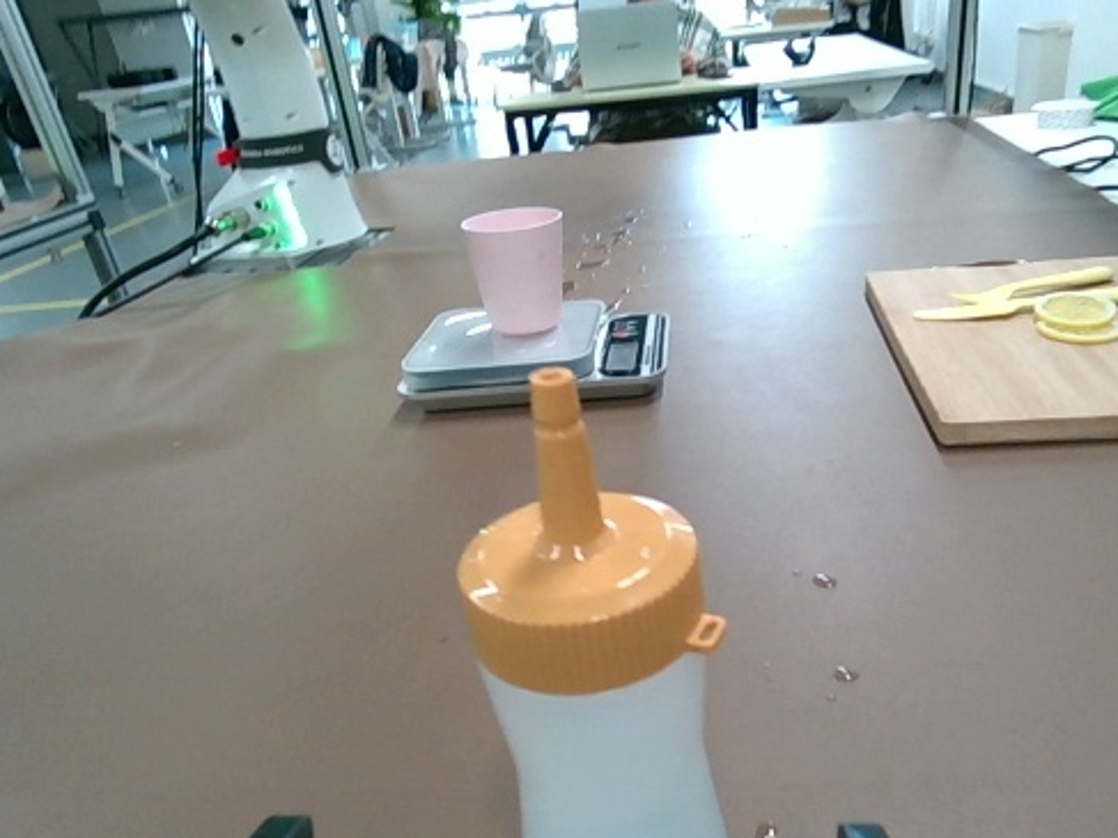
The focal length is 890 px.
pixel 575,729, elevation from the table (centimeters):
13
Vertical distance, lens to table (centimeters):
26
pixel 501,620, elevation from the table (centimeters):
16
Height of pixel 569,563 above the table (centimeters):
16
